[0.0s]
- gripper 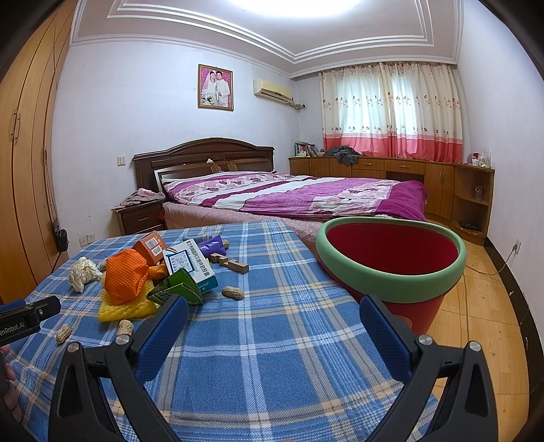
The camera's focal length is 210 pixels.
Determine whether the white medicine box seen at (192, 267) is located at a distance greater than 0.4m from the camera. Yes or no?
No

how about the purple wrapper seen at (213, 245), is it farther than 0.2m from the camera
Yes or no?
Yes

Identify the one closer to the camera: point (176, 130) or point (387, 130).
point (176, 130)

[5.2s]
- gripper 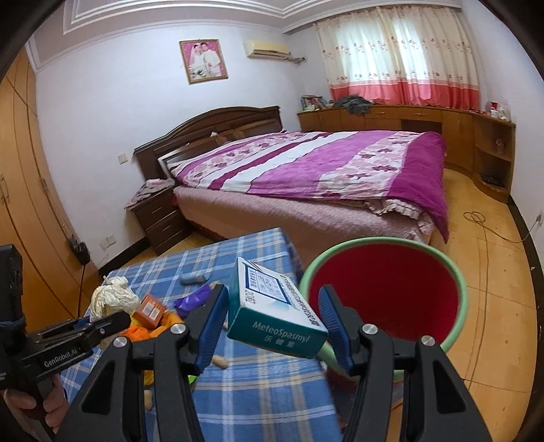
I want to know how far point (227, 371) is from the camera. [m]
0.23

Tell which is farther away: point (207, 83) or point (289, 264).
point (207, 83)

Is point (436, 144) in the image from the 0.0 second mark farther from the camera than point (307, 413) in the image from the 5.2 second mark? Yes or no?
Yes

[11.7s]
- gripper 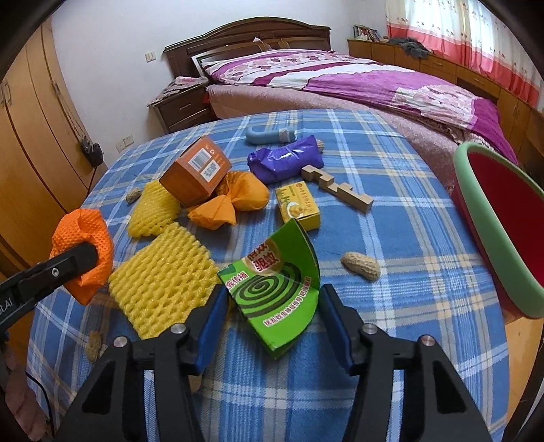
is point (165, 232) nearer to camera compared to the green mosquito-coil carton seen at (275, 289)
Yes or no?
No

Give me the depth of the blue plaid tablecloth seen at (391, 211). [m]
0.16

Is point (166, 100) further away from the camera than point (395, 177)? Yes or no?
Yes

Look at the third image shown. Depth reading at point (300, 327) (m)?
0.10

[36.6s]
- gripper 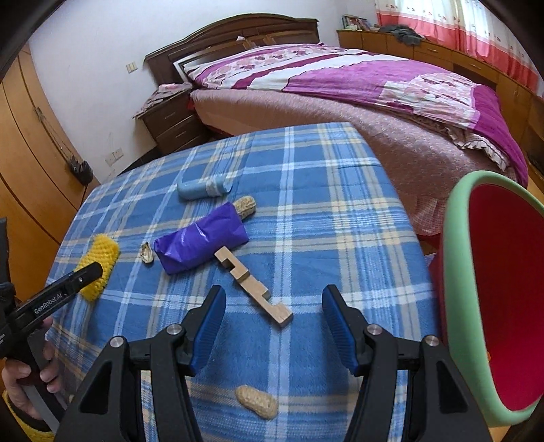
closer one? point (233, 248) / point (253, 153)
point (233, 248)

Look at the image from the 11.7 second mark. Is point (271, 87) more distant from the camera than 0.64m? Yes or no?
Yes

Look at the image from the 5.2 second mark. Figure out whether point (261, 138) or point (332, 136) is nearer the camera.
point (332, 136)

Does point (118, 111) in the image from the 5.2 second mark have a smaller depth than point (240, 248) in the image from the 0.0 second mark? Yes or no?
No

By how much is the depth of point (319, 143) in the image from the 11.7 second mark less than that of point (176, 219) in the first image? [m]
1.31

